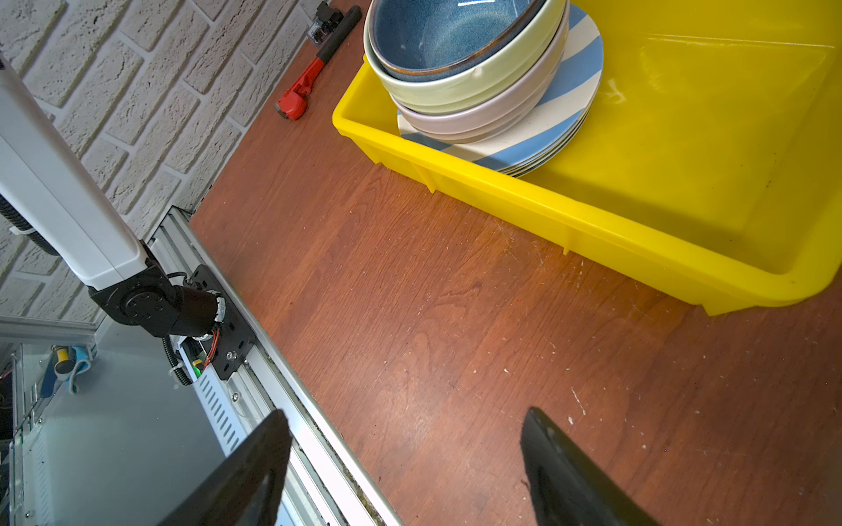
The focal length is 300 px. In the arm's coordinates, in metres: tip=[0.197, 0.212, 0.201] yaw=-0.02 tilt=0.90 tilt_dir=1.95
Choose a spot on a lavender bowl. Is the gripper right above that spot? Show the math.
Lavender bowl: pixel (478, 119)
Spot straight below the gripper: (498, 387)
Error right in the picture: about 0.019 m (measured parallel to the ground, though from here the point appears left of the landing spot)
Error up in the picture: about 0.190 m
Picture right, in the arm's axes = (cos(yaw), sin(yaw)) = (cos(-0.02), sin(-0.02)) = (1.000, -0.020)
Picture up, in the arm's axes = (-sin(yaw), cos(yaw)) = (0.020, 1.000)
Move = error right * picture right + error up * picture up = 0.019 * (1.000, -0.020) + 0.190 * (0.020, 1.000) = (0.023, 0.190) m
New position = tip + move = (0.197, 0.212) + (0.023, 0.190) = (0.220, 0.402) m
Distance to move = sqrt(0.023^2 + 0.190^2) = 0.191 m
Lined up (within 0.02 m)? 0.191 >= 0.02, so no
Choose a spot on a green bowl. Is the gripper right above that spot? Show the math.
Green bowl: pixel (455, 87)
Spot straight below the gripper: (498, 387)
Error right in the picture: about 0.011 m (measured parallel to the ground, though from here the point appears left of the landing spot)
Error up in the picture: about 0.189 m
Picture right, in the arm's axes = (cos(yaw), sin(yaw)) = (cos(-0.02), sin(-0.02)) = (1.000, -0.020)
Picture up, in the arm's axes = (-sin(yaw), cos(yaw)) = (0.020, 1.000)
Move = error right * picture right + error up * picture up = 0.011 * (1.000, -0.020) + 0.189 * (0.020, 1.000) = (0.015, 0.189) m
New position = tip + move = (0.197, 0.212) + (0.015, 0.189) = (0.212, 0.401) m
Distance to move = sqrt(0.015^2 + 0.189^2) = 0.190 m
Lined up (within 0.02 m)? 0.190 >= 0.02, so no
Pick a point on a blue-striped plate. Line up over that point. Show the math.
Blue-striped plate: pixel (576, 91)
Spot straight below the gripper: (498, 387)
Error right in the picture: about 0.097 m
Error up in the picture: about 0.230 m
Picture right, in the arm's axes = (cos(yaw), sin(yaw)) = (cos(-0.02), sin(-0.02)) = (1.000, -0.020)
Picture up, in the arm's axes = (-sin(yaw), cos(yaw)) = (0.020, 1.000)
Move = error right * picture right + error up * picture up = 0.097 * (1.000, -0.020) + 0.230 * (0.020, 1.000) = (0.102, 0.228) m
New position = tip + move = (0.197, 0.212) + (0.102, 0.228) = (0.299, 0.440) m
Distance to move = sqrt(0.102^2 + 0.228^2) = 0.250 m
Lined up already (within 0.02 m)? 0.250 >= 0.02, so no
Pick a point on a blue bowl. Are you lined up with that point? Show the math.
Blue bowl: pixel (433, 32)
Spot straight below the gripper: (498, 387)
Error right in the picture: about -0.011 m
Error up in the picture: about 0.287 m
Picture right, in the arm's axes = (cos(yaw), sin(yaw)) = (cos(-0.02), sin(-0.02)) = (1.000, -0.020)
Picture up, in the arm's axes = (-sin(yaw), cos(yaw)) = (0.020, 1.000)
Move = error right * picture right + error up * picture up = -0.011 * (1.000, -0.020) + 0.287 * (0.020, 1.000) = (-0.005, 0.287) m
New position = tip + move = (0.197, 0.212) + (-0.005, 0.287) = (0.192, 0.499) m
Distance to move = sqrt((-0.005)^2 + 0.287^2) = 0.287 m
Lined up (within 0.02 m)? 0.287 >= 0.02, so no
